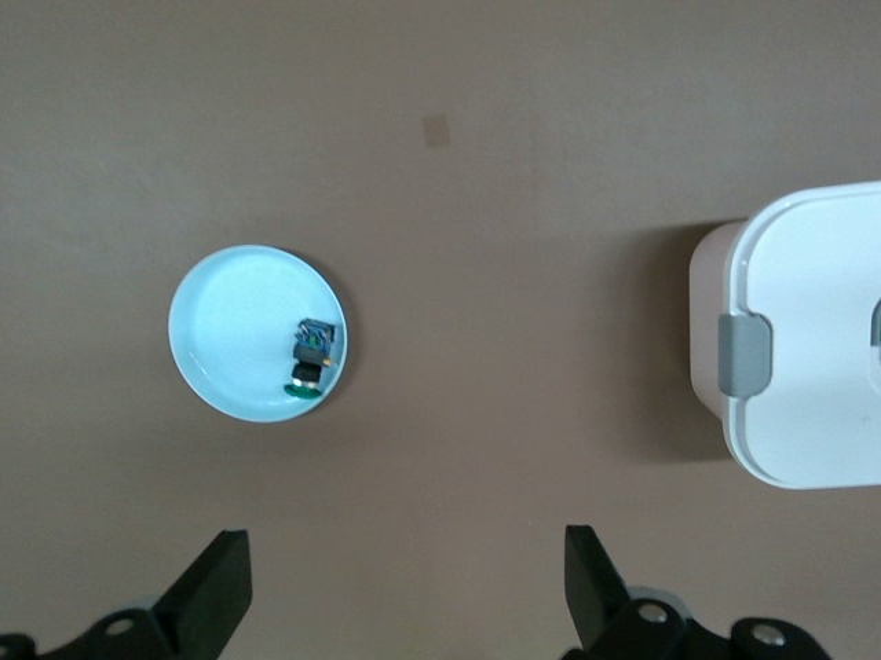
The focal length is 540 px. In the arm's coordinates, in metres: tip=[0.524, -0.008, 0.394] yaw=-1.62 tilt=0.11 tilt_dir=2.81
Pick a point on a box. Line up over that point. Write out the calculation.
Box: at (814, 344)
Spot straight below the gripper: (446, 320)
Gap right in the picture ~ 0.281 m
Gap up in the picture ~ 0.004 m
Picture right, in the arm's axes = (cos(yaw), sin(yaw)) = (cos(-1.62), sin(-1.62)) = (-0.049, -0.999)
Picture up, in the arm's axes = (-sin(yaw), cos(yaw)) = (0.999, -0.049)
Move = gap right * picture right + gap up * picture up = 0.281 * (-0.049, -0.999) + 0.004 * (0.999, -0.049) = (-0.010, -0.281) m
Target = tip + move = (0.524, -0.008) + (-0.010, -0.281) = (0.514, -0.289) m
Length of the move = sqrt((-0.010)**2 + (-0.281)**2) = 0.281 m
Already lined up (within 0.02 m)? 0.281 >= 0.02, so no
